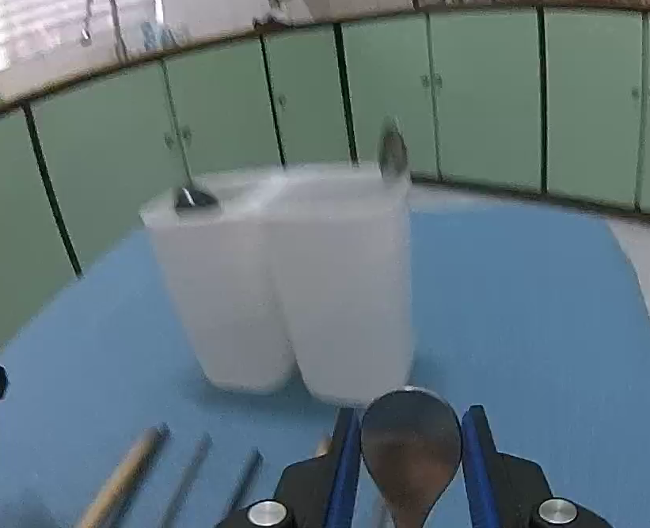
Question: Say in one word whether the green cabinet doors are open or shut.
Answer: Shut

Question: For this image, determine the depth of the spot seen at column 411, row 450.
Answer: 0.110 m.

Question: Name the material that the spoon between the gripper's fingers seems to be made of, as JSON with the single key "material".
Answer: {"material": "metal"}

Question: Could you check if the spoon bowl seen at column 391, row 150 is closer to the camera than 0.5 m?
Answer: Yes.

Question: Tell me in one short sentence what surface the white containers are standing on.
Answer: The white containers are standing on a blue surface.

